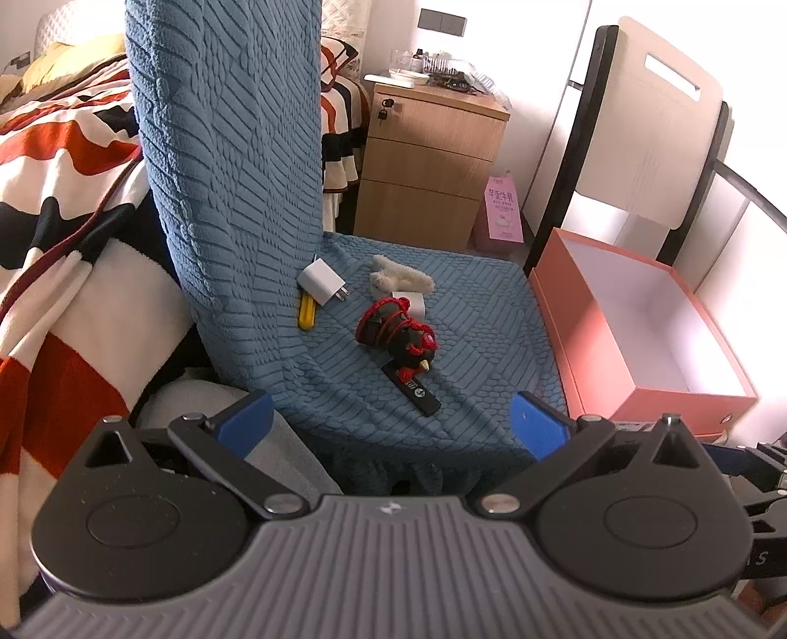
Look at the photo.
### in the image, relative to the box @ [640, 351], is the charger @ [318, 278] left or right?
left

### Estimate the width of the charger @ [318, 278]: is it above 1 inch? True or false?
true

